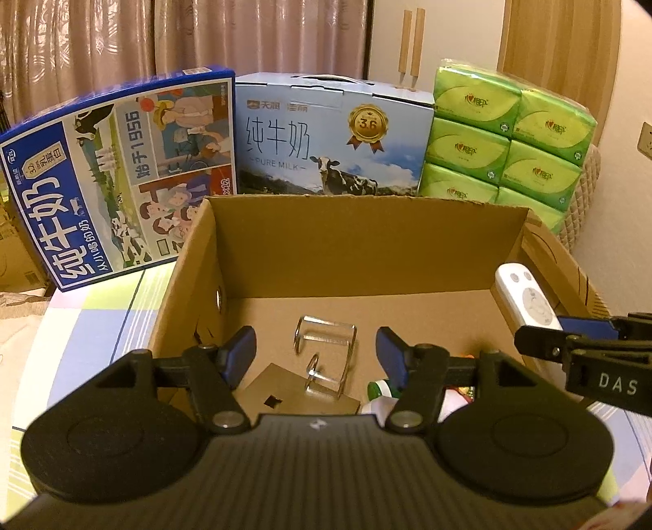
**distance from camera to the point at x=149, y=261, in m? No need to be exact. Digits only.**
0.35

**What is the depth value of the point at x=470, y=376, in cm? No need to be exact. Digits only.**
9

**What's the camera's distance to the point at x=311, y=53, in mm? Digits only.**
1022

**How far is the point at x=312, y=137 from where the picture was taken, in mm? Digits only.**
351

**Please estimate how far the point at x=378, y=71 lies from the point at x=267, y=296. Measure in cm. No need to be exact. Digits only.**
105

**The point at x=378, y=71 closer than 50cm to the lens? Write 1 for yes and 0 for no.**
0

